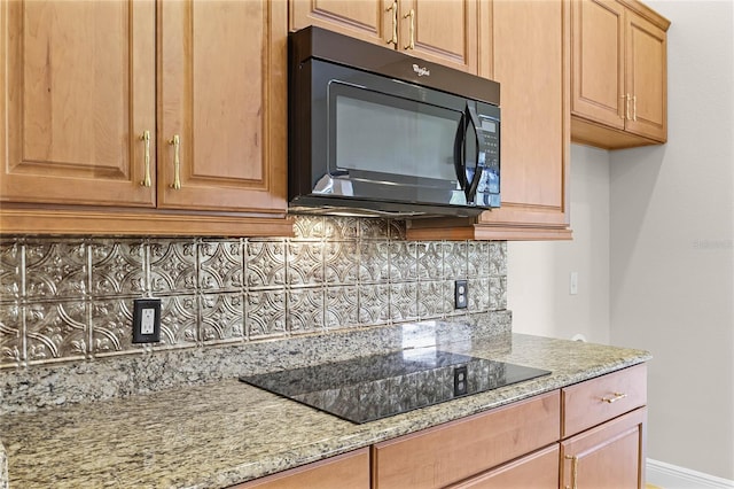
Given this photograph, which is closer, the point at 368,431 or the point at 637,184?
the point at 368,431

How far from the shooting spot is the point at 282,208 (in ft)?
4.67

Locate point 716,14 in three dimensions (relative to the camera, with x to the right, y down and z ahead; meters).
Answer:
(1.67, -1.10, 2.75)

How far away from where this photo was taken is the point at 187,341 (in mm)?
1556

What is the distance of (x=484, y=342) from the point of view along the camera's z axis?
88.3 inches

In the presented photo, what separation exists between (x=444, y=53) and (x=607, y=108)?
3.59 feet

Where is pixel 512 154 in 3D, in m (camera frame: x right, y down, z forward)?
(0.50, -0.31, 1.98)

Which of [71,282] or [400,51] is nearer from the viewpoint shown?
[71,282]

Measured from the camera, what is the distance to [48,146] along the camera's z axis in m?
1.09

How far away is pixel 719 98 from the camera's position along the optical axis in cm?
272

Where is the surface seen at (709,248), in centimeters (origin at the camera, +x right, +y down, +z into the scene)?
(166, 2, 278)

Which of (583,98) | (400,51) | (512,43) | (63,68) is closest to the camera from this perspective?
(63,68)

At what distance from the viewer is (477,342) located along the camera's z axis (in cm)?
224

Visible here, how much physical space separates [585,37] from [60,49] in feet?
6.64

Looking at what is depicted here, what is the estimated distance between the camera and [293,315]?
1772 mm

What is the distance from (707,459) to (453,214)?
6.71ft

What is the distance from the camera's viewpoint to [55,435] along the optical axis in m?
1.16

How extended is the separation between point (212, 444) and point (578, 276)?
2.34 metres

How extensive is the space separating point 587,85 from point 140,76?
6.13 feet

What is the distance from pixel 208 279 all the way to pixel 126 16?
702mm

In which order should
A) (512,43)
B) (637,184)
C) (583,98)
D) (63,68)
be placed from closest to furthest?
1. (63,68)
2. (512,43)
3. (583,98)
4. (637,184)

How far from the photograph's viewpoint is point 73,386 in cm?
135

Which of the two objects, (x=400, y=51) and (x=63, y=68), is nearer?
(x=63, y=68)
